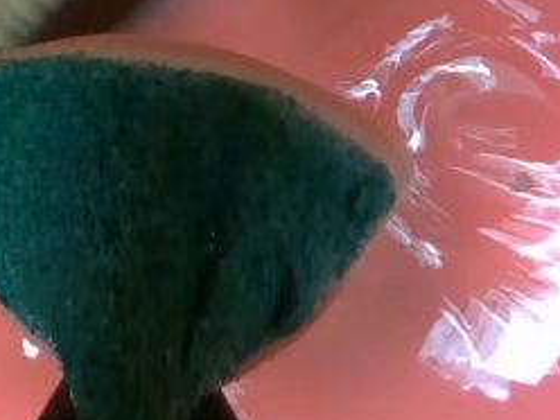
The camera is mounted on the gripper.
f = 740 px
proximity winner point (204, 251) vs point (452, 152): Point (204, 251)
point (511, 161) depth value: 15.3cm
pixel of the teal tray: Not found
